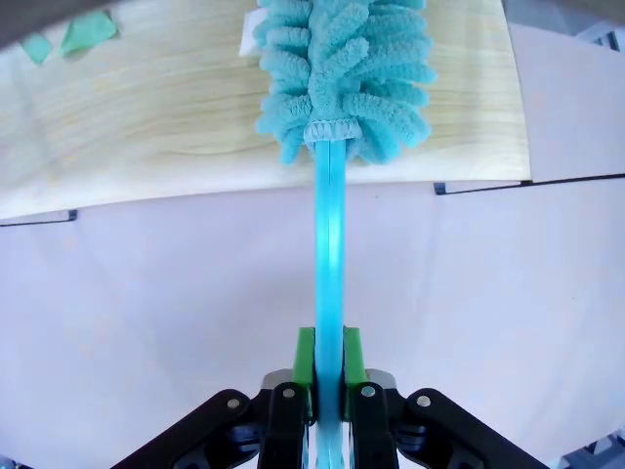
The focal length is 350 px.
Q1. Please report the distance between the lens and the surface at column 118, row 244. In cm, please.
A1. 33.6

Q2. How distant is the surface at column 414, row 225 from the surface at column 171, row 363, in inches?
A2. 11.7

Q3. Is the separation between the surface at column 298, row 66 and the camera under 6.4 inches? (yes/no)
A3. Yes

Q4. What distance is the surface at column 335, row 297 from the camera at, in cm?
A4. 11.6

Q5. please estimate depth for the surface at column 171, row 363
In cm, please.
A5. 35.1

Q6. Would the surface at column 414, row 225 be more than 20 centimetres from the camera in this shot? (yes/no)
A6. Yes

